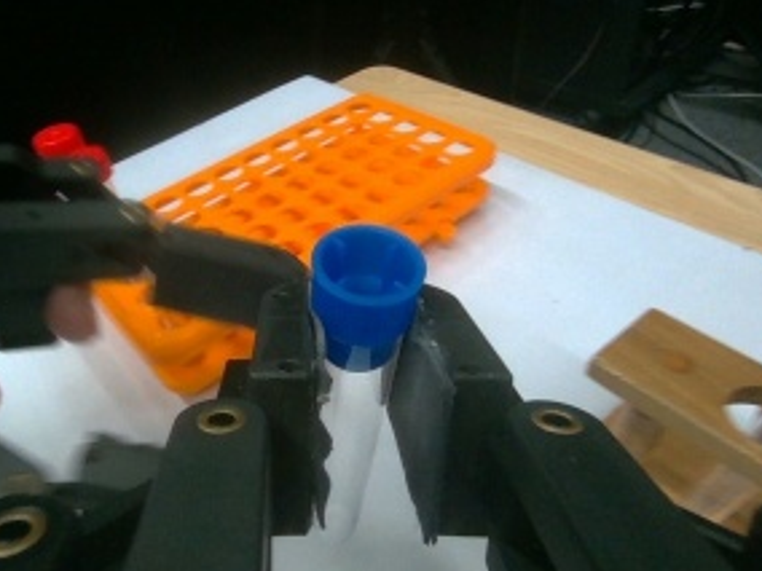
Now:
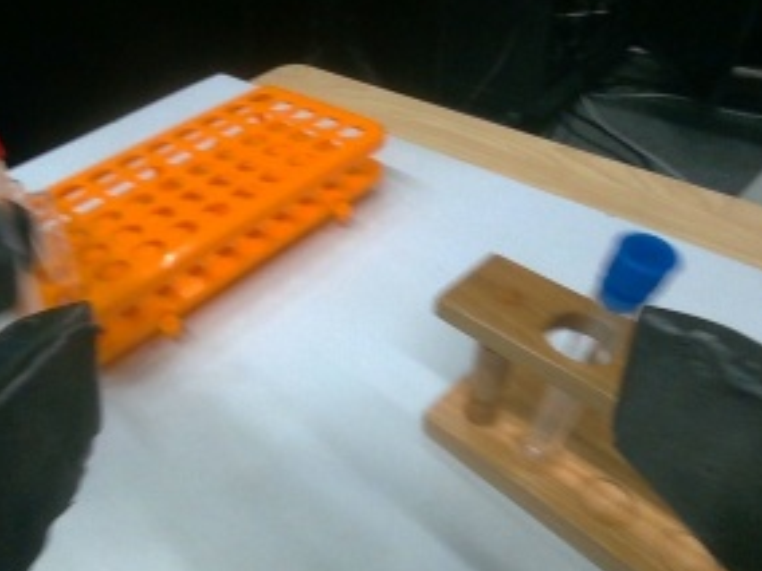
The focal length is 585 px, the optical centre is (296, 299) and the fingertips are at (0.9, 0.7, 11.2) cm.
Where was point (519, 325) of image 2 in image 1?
[692, 398]
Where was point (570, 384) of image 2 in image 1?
[761, 475]
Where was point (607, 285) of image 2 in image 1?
out of view
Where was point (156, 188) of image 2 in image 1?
[255, 203]
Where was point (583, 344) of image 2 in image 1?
[761, 420]
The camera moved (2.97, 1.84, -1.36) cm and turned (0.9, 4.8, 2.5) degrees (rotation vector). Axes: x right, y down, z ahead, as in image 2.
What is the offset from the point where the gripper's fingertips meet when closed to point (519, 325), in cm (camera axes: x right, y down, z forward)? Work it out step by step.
Same point in image 1: (692, 398)
Lens distortion: small
With the camera's turn undone = (692, 398) rotated by (-0.9, -4.8, -2.5) degrees = (629, 387)
Disparity in x = 629 - 519 = 110 px
Pixels from centre = 629 - 296 = 333 px
Depth = (focal length × move right - pixels from centre × move ahead) / disparity = (585 × 2.97 - 333 × (-1.36)) / 110 = (1737.45 - (-452.88)) / 110 = 2190.33 / 110 = 19.9 cm
Right of the camera = (x - centre x) × depth / focal length = (519 - 296) × 19.9 / 585 = 7.6 cm
Down from the camera = (y - centre y) × depth / focal length = (325 - 299) × 19.9 / 585 = 0.9 cm
From the fingertips = (right, down, depth) - fingertips = (7.6, 0.9, 19.9) - (0.9, 0.7, 11.2) = (6.7, 0.2, 8.7) cm
If I closed now, would that point be between the fingertips? no
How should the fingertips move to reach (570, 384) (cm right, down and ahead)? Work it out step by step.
Same point in image 1: (761, 475)
Lens distortion: small
With the camera's turn undone = (761, 475) rotated by (-0.9, -4.8, -2.5) degrees = (694, 456)
Disparity in x = 694 - 570 = 124 px
Pixels from centre = 694 - 296 = 398 px
Depth = (focal length × move right - pixels from centre × move ahead) / disparity = (585 × 2.97 - 398 × (-1.36)) / 124 = (1737.45 - (-541.28)) / 124 = 2278.73 / 124 = 18.4 cm
Right of the camera = (x - centre x) × depth / focal length = (570 - 296) × 18.4 / 585 = 8.6 cm
Down from the camera = (y - centre y) × depth / focal length = (384 - 299) × 18.4 / 585 = 2.7 cm
From the fingertips = (right, down, depth) - fingertips = (8.6, 2.7, 18.4) - (0.9, 0.7, 11.2) = (7.7, 2.0, 7.2) cm
If I closed now, would that point be between the fingertips? no
